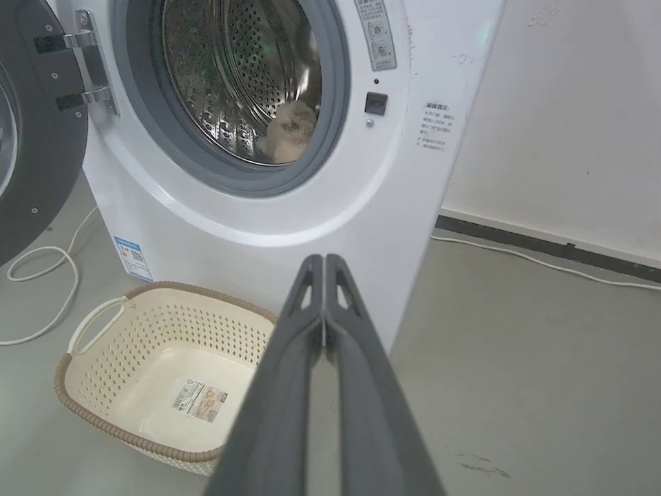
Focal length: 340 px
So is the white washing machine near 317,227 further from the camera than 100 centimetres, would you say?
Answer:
No.
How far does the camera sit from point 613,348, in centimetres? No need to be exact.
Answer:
Approx. 72 centimetres.
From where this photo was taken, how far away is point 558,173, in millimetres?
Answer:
Approx. 822 millimetres.
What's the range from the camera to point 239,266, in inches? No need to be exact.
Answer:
Approx. 23 inches.
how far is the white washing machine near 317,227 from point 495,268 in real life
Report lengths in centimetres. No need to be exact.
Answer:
Approx. 62 centimetres.
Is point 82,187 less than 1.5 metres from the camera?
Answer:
Yes.
